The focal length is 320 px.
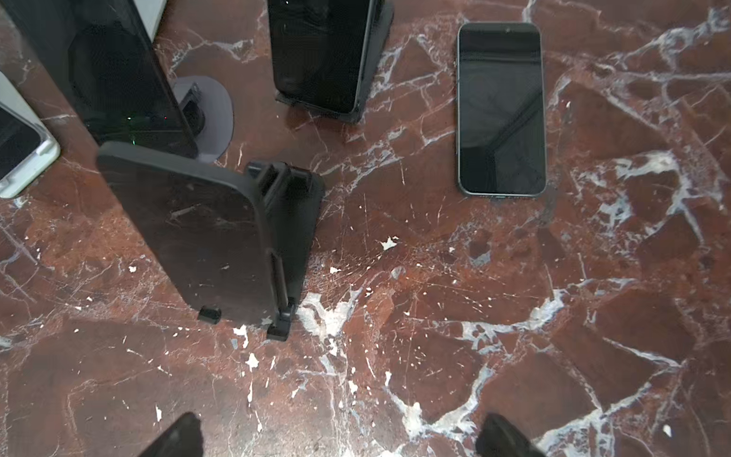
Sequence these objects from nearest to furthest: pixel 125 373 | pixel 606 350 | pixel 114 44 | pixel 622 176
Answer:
pixel 114 44
pixel 125 373
pixel 606 350
pixel 622 176

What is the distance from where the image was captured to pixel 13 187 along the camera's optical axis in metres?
0.255

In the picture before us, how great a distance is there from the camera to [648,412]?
0.255m

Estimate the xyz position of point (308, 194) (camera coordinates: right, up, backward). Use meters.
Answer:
(-0.050, 0.026, -0.268)

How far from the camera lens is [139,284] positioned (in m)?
0.253

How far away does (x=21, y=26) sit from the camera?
0.167 m

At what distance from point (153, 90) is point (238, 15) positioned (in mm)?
153

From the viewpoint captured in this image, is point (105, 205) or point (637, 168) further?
point (637, 168)

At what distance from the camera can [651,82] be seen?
0.311 m

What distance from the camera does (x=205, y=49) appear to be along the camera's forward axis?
11.73 inches

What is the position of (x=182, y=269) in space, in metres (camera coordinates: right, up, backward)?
(-0.111, -0.024, -0.183)

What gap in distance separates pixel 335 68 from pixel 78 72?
0.541 ft

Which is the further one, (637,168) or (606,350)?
(637,168)

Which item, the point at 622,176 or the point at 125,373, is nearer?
the point at 125,373

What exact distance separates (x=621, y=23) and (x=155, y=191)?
15.88 inches

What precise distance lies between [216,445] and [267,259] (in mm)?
174

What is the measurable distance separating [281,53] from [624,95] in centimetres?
29.5

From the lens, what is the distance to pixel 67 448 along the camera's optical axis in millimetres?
225

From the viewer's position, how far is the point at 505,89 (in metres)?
0.294

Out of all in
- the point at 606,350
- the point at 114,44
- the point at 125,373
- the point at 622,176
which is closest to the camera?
the point at 114,44

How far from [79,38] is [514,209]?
0.318m

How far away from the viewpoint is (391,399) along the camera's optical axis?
24.6cm

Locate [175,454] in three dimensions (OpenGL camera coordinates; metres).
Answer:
(-0.047, -0.052, -0.072)
